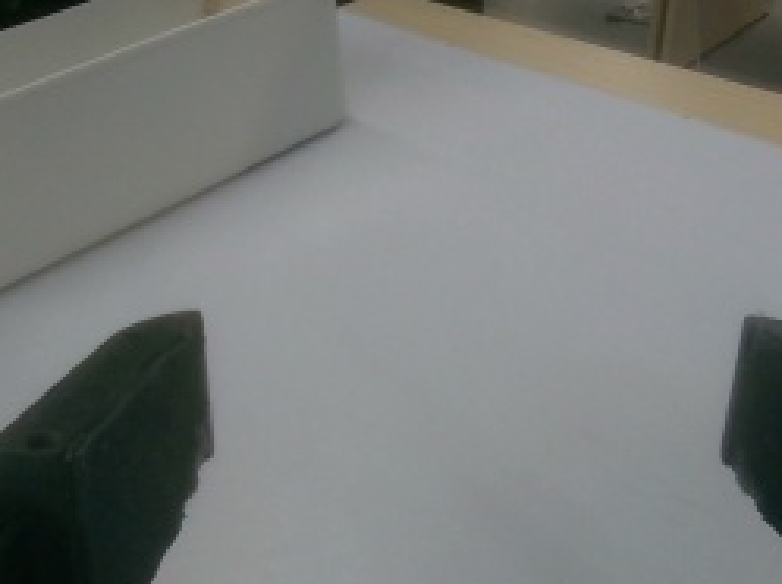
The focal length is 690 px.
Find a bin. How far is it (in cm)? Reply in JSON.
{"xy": [54, 114], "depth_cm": 32.6}
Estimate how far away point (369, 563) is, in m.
0.227
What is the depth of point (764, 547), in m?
0.215
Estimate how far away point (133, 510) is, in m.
0.074
